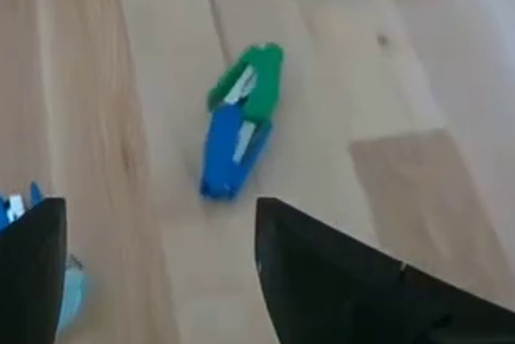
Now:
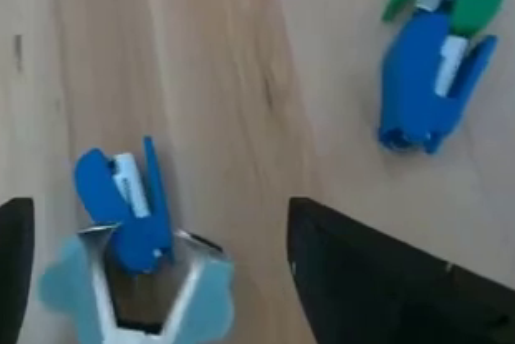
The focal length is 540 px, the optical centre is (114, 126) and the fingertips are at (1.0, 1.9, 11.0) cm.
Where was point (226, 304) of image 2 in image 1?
[76, 300]
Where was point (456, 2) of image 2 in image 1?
[248, 99]
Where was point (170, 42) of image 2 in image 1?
[57, 118]
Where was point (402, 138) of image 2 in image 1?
[210, 191]
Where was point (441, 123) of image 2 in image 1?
[235, 181]
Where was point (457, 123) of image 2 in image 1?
[245, 181]
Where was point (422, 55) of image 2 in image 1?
[227, 133]
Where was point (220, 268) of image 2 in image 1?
[77, 276]
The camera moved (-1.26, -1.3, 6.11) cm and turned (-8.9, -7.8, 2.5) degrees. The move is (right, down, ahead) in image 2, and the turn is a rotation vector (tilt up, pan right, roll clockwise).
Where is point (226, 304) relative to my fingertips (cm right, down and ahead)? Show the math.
Same point in image 1: (76, 300)
Lens distortion: small
Without the rotation = (76, 300) rotated by (8.9, 7.8, -2.5) degrees = (155, 211)
Parallax in y = 211 - 304 = -93 px
Pixels from centre = 211 - 126 = 85 px
Depth = (focal length · move down - pixels from centre · move ahead) / parallax = (540 · (-1.3) - 85 · 6.11) / (-93) = (-702 - 519.35) / (-93) = -1221.35 / (-93) = 13.1 cm
Right of the camera = (x - centre x) · depth / focal length = (226 - 114) · 13.1 / 540 = 2.7 cm
Down from the camera = (y - centre y) · depth / focal length = (304 - 126) · 13.1 / 540 = 4.3 cm
From the fingertips = (right, down, depth) - fingertips = (2.7, 4.3, 13.1) - (1.0, 1.9, 11.0) = (1.7, 2.4, 2.1) cm
Is that point where the fingertips would close? no
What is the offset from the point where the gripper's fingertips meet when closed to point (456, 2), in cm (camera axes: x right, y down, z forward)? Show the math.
Same point in image 1: (248, 99)
Lens distortion: small
Without the rotation = (248, 99) rotated by (8.9, 7.8, -2.5) degrees = (330, 2)
Parallax in x = 330 - 456 = -126 px
Pixels from centre = 330 - 114 = 216 px
Depth = (focal length · move right - pixels from centre · move ahead) / parallax = (540 · (-1.26) - 216 · 6.11) / (-126) = (-680.4 - 1319.76) / (-126) = -2000.16 / (-126) = 15.9 cm
Right of the camera = (x - centre x) · depth / focal length = (456 - 114) · 15.9 / 540 = 10.1 cm
Down from the camera = (y - centre y) · depth / focal length = (2 - 126) · 15.9 / 540 = -3.7 cm
From the fingertips = (right, down, depth) - fingertips = (10.1, -3.7, 15.9) - (1.0, 1.9, 11.0) = (9.1, -5.6, 4.9) cm
Is that point where the fingertips would close? no
